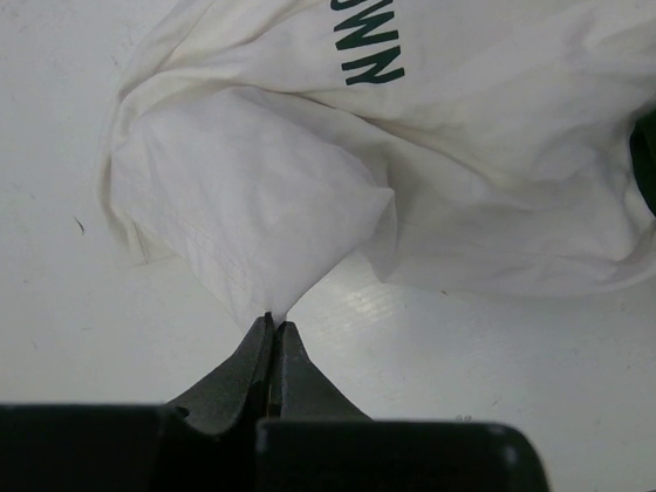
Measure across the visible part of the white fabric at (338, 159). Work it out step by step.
Actual size: about 28.0 cm
Edges: (110, 159), (628, 159)
Apparent size = 628 - 110 = 518 px
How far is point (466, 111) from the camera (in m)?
0.209
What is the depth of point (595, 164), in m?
0.219
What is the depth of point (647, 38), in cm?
19.6
